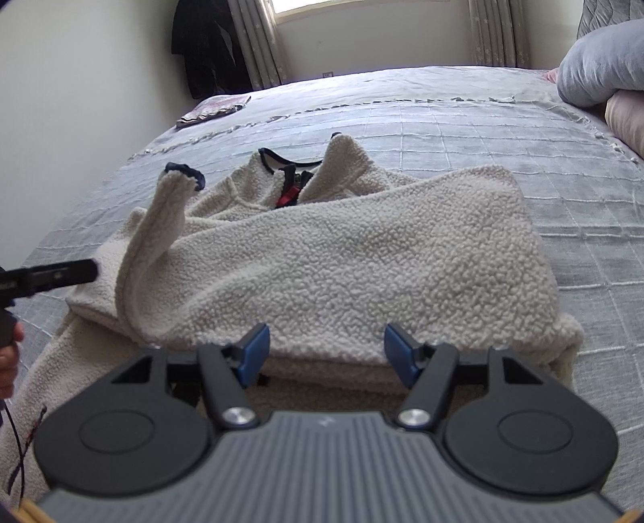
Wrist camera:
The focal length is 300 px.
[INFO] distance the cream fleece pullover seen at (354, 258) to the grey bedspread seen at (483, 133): 0.414 m.
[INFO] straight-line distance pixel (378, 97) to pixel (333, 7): 1.671 m.
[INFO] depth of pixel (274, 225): 0.256 m.
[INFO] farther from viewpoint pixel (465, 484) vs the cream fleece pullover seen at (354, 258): The cream fleece pullover seen at (354, 258).
